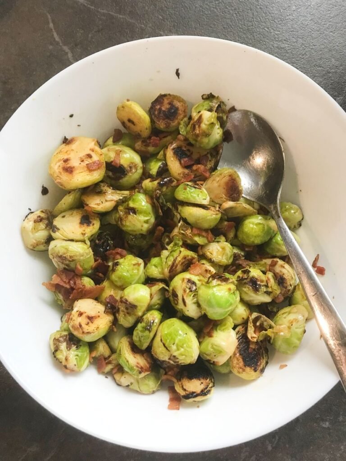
**Give me the longest visible dimension of the brussels sprout at pixel 248,356. Answer in inches. Answer in a sentence.**
It measures roughly 1.4 inches.

**Not the length, the width: how wide is the food in bowl? Answer in inches. Tell me briefly.**
Roughly 7.7 inches.

**Tell me how wide the brussels sprout at pixel 248,356 is. Answer in inches. Tell me briefly.**
Maybe 1.0 inches.

**depth from camera for the brussels sprout at pixel 248,356
Answer in inches. Answer in a sentence.**
That's 15.2 inches.

